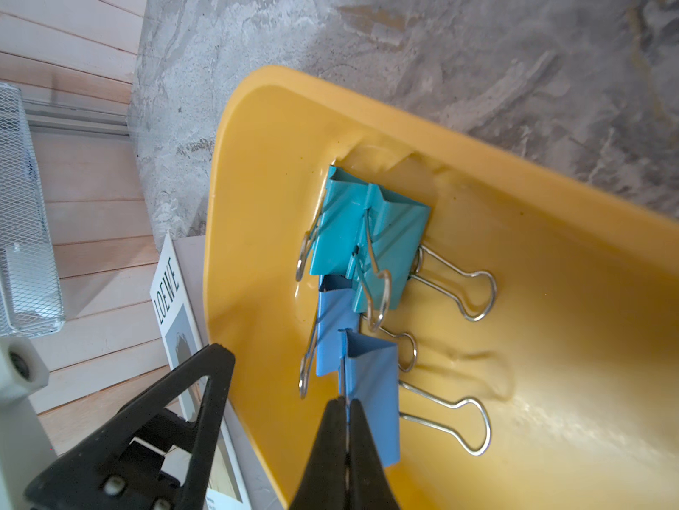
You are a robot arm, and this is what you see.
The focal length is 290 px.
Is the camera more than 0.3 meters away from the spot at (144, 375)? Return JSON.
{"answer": true}
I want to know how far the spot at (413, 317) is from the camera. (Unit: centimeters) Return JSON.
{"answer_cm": 14}
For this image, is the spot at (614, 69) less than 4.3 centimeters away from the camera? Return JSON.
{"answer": false}
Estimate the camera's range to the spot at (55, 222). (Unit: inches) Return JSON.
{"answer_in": 20}
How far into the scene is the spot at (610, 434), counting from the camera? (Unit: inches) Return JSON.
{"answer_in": 4}
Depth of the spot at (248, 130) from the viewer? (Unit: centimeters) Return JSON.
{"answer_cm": 13}
